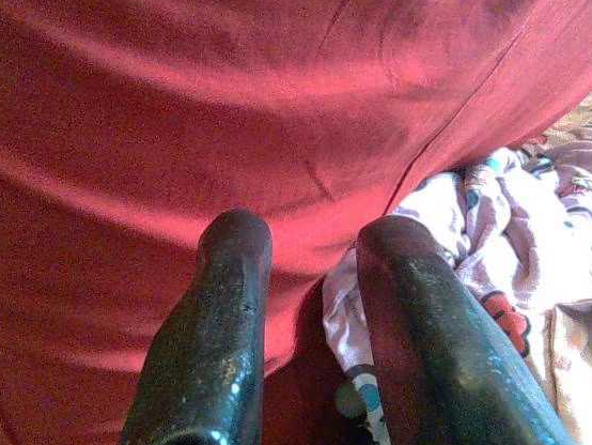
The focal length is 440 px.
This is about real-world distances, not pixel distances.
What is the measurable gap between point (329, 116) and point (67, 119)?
0.289 ft

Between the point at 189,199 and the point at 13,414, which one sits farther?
the point at 13,414

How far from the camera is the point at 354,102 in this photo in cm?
16.0

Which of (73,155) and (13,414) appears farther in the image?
(13,414)

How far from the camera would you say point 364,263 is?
99 millimetres

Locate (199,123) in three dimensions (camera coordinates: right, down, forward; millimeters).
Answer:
(-29, -29, 126)

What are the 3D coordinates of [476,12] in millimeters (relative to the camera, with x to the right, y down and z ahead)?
(69, -81, 164)

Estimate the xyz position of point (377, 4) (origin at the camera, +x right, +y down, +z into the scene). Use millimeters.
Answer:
(25, -68, 132)

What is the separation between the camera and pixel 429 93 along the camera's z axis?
0.619 ft

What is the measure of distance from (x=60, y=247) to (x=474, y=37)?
176 millimetres

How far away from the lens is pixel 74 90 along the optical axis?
101 mm

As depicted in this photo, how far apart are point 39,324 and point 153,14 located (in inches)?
4.92

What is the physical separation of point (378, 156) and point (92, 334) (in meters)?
0.152

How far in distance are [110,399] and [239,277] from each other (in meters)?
0.193

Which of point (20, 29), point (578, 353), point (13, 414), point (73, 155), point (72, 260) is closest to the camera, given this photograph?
point (20, 29)

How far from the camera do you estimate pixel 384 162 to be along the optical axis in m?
0.223

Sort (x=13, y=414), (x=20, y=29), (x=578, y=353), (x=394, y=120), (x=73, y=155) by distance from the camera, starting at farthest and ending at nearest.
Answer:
(x=578, y=353)
(x=13, y=414)
(x=394, y=120)
(x=73, y=155)
(x=20, y=29)

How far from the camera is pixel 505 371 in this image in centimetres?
5.7

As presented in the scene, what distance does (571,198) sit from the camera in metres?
0.663

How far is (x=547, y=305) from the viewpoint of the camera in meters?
0.382

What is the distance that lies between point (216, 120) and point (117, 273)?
0.222ft

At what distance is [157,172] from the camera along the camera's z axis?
13.0 centimetres

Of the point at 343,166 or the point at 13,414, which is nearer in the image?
the point at 343,166
